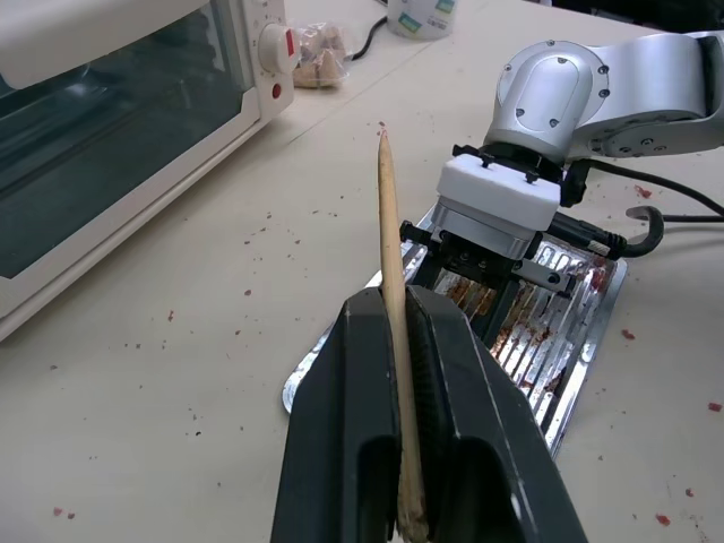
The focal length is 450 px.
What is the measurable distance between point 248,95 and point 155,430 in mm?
264

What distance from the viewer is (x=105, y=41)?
0.749 ft

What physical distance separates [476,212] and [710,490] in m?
0.175

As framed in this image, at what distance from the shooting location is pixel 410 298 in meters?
0.091

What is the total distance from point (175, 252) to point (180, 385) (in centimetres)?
10.9

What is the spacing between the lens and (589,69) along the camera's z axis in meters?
0.241

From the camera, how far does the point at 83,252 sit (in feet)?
0.913

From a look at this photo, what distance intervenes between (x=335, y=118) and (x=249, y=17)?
0.135 metres

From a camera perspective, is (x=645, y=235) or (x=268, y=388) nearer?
(x=268, y=388)

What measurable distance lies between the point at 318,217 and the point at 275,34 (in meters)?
0.147

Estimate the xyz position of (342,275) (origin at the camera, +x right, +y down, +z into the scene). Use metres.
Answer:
(-0.012, 0.003, 0.310)

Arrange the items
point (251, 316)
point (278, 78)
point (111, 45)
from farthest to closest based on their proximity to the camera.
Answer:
1. point (278, 78)
2. point (251, 316)
3. point (111, 45)

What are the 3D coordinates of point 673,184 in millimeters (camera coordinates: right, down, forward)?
(254, -70, 356)

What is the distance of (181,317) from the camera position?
28.6cm

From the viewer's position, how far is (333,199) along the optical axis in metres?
0.363

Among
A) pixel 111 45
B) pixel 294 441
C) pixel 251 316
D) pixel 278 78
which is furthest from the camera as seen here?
pixel 278 78

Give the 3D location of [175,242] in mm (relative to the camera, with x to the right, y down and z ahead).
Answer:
(-136, -21, 330)

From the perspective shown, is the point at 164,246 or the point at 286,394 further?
the point at 164,246

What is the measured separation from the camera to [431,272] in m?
0.270

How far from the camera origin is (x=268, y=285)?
0.998ft

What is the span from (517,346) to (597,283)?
0.082 m

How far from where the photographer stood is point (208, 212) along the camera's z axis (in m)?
0.352

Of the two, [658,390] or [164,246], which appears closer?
[658,390]
